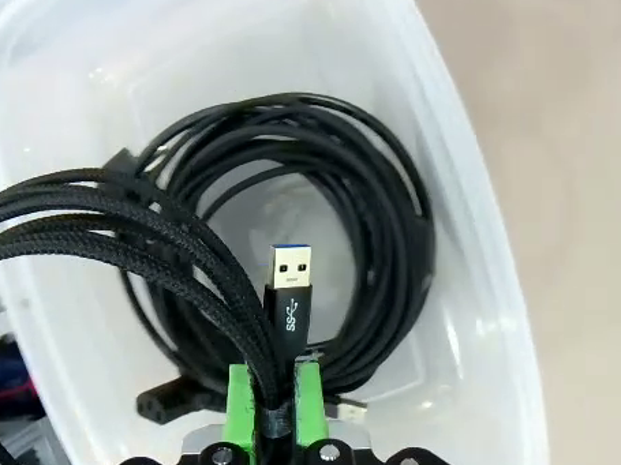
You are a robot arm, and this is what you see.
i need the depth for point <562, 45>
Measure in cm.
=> 25.7 cm
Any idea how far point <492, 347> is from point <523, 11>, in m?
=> 0.202 m
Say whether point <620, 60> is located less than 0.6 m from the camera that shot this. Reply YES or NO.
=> YES
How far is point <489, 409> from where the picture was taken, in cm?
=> 28.0 cm
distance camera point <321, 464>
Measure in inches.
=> 4.0 in
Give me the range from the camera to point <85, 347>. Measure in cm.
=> 24.2 cm
